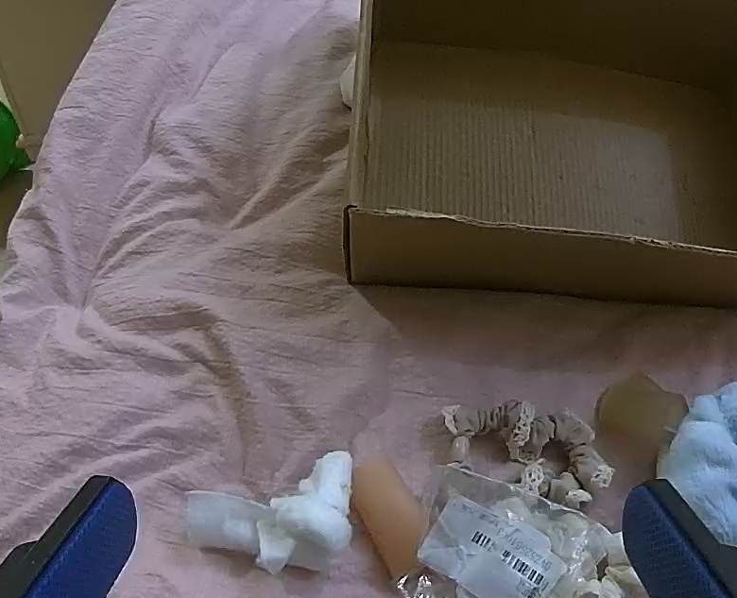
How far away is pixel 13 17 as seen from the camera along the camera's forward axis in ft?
2.384

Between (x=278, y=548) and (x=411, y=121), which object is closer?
(x=278, y=548)

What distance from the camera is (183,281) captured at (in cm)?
30.1

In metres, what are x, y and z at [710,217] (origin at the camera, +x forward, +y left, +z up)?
(0.340, -0.228, 0.055)

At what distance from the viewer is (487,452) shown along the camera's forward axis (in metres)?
0.250

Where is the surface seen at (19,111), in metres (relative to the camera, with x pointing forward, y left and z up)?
(0.915, 0.657, 0.356)

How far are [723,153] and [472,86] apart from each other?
0.191 metres

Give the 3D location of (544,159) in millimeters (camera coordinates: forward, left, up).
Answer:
(346, -110, 88)

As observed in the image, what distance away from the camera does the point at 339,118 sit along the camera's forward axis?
388 mm

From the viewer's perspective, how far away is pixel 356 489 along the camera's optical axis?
0.750 ft

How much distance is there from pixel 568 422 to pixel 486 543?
0.264 ft

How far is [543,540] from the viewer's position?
7.75 inches

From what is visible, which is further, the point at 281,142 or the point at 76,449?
the point at 281,142

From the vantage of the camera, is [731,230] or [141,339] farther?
[731,230]

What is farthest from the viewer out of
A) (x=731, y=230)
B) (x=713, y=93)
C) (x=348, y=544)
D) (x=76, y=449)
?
(x=713, y=93)

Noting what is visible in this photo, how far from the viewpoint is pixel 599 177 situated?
344 millimetres

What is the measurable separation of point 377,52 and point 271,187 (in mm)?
117

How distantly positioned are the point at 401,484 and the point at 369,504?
0.017m

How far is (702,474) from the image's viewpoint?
189 millimetres

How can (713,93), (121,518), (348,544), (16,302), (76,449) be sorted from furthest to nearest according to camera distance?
(713,93), (16,302), (76,449), (348,544), (121,518)

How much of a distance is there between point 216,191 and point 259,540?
223 mm

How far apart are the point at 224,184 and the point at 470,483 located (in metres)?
0.243

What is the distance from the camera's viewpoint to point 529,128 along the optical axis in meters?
0.354
